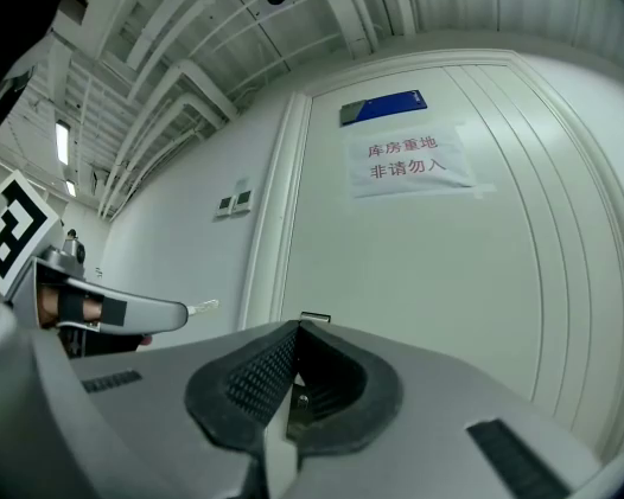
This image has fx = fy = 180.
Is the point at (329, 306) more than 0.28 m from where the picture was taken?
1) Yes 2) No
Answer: 1
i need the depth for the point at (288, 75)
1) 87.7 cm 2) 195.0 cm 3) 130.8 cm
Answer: 1
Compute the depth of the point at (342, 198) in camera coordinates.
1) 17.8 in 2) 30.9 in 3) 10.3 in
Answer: 1
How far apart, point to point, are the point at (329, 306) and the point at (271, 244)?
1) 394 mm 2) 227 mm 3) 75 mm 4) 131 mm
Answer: 2
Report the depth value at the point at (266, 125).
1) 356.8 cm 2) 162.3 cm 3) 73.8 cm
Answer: 3
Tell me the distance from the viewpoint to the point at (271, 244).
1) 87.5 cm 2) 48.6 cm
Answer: 2
